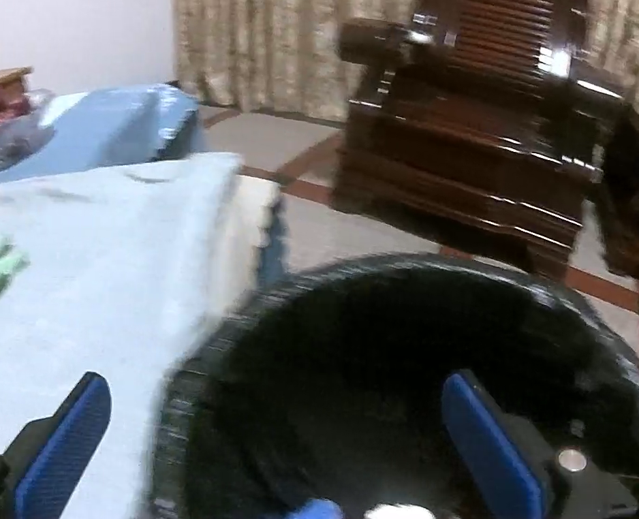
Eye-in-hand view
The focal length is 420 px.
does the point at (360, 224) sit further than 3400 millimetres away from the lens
No
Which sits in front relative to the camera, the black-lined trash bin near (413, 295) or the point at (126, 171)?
black-lined trash bin near (413, 295)
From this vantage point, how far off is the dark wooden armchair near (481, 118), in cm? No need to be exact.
127
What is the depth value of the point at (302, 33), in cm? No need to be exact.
198
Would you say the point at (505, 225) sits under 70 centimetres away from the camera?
No
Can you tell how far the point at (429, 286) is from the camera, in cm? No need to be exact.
34
